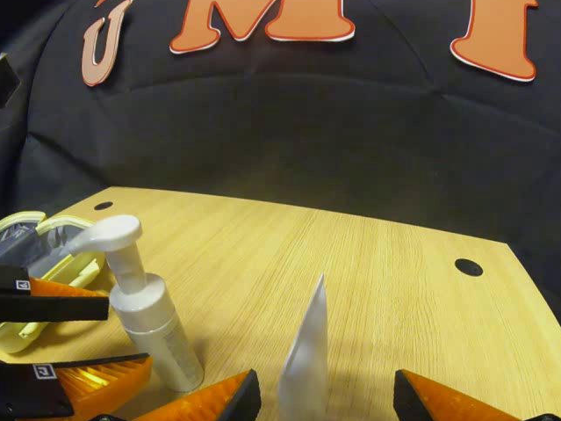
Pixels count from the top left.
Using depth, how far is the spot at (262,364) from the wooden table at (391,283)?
Approx. 0.219 m
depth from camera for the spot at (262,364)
Approx. 0.236 m
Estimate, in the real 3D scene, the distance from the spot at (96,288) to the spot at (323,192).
Approx. 0.454 m
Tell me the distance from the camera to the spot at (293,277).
Approx. 0.372 m
